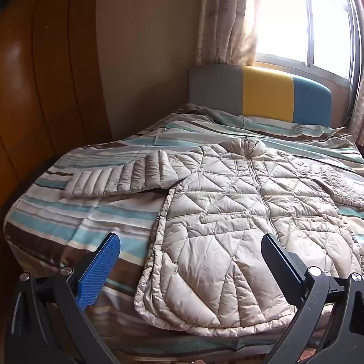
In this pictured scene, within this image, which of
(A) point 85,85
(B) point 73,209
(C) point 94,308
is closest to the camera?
(C) point 94,308

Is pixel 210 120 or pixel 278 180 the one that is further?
pixel 210 120

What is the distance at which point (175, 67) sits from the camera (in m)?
1.238

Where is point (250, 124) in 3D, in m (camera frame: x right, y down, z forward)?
(0.435, -0.374, 1.004)

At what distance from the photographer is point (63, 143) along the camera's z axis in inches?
45.62

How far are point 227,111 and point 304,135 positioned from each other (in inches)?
21.74

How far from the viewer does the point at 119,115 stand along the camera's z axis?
1.663 meters

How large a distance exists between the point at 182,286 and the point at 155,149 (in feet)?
1.786

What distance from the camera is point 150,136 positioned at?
814mm

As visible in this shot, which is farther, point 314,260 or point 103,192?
point 103,192

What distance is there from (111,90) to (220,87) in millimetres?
1131

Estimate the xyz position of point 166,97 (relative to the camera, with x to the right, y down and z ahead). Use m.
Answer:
(-0.154, -0.764, 1.435)

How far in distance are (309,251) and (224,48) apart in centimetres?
125.9

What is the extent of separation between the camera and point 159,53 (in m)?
1.170

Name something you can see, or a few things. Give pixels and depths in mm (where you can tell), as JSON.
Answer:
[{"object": "striped bedspread", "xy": [65, 218], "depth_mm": 408}, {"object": "wooden wardrobe", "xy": [23, 112]}, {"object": "beige quilted puffer jacket", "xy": [236, 224], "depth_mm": 325}]

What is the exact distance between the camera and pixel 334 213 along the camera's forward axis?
31.9 centimetres

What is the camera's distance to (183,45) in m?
1.082

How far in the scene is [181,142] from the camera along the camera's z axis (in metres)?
0.773
